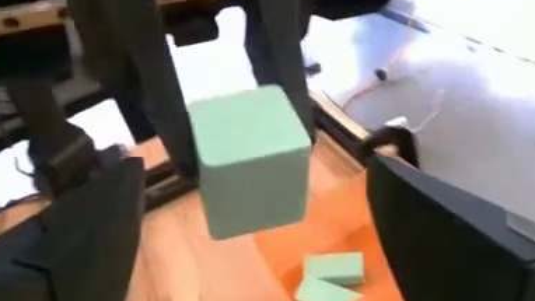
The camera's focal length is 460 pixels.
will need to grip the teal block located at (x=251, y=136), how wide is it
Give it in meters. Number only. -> 0.031
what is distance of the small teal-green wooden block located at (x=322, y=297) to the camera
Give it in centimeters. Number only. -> 43.2
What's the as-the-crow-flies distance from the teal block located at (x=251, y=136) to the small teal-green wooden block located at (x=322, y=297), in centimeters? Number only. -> 36.3
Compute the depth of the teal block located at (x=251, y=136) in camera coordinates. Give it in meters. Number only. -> 0.130
